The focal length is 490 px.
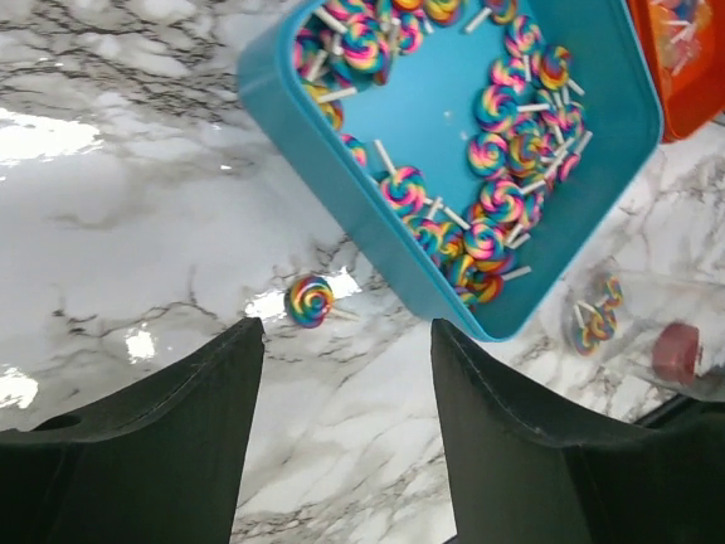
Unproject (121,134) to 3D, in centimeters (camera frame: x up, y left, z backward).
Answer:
(5.7, 9.9, -20.1)

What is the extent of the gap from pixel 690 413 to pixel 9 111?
591 mm

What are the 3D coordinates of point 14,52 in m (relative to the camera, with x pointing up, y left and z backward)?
(0.081, 0.128, -0.180)

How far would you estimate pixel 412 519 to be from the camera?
1.044ft

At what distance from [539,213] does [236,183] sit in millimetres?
184

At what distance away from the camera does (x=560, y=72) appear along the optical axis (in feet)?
0.992

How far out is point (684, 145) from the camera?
411 millimetres

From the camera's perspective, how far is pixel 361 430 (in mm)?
287

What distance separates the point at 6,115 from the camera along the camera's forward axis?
0.182 metres

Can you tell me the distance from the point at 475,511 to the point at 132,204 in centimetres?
18.1

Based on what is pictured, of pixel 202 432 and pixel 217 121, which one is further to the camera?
pixel 217 121

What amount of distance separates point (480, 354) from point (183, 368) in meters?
0.064

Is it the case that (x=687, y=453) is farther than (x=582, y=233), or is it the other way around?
(x=582, y=233)

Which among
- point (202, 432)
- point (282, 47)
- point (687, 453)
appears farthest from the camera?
point (282, 47)

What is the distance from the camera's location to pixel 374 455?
0.294 metres

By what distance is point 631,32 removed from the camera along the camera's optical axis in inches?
10.43

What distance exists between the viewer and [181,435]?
0.280ft

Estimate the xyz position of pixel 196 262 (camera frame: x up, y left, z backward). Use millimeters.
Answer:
(4, 75, -225)

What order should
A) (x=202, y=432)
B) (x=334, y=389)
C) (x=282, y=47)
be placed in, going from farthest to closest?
(x=334, y=389) → (x=282, y=47) → (x=202, y=432)

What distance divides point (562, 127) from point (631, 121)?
0.041 meters

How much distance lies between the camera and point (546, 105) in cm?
28.9

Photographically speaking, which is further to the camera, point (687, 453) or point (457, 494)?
point (457, 494)

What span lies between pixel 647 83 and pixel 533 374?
203 millimetres
